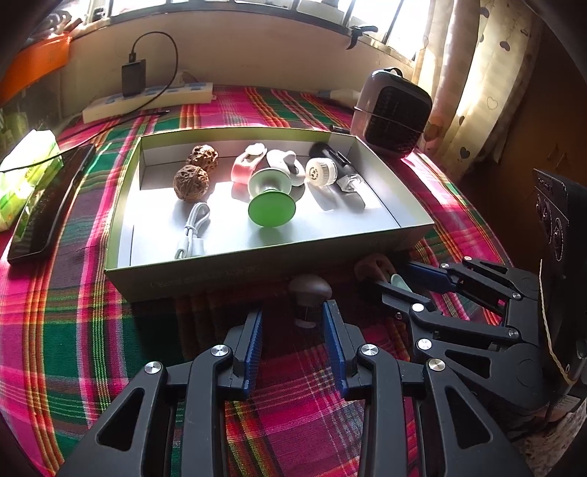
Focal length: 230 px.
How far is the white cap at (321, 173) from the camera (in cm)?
21.4
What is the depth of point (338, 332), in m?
0.089
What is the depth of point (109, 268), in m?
0.084
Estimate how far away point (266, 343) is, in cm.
11.9
